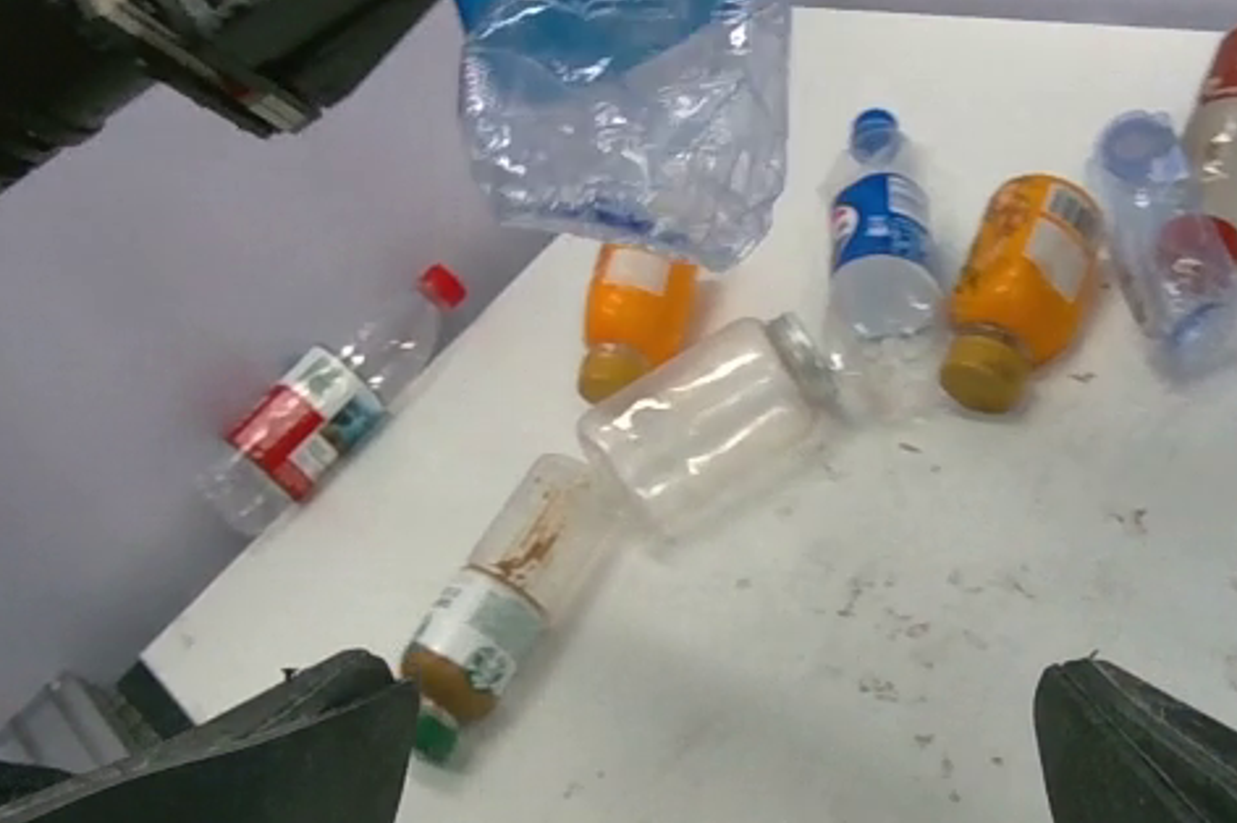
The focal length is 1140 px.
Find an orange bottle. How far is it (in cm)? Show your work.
Position in the image: (1026, 287)
Endpoints: (976, 409), (1067, 182)
Span in the image = √((1067 − 976)² + (409 − 182)²) = 245 px
Physical span ≈ 12.3 cm
Distance from the camera = focal length × physical span / span in the image = 1140 × 12.3 / 245 = 57.2 cm
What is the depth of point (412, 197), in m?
0.809
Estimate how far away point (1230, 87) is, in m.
0.563
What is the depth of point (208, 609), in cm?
74.3
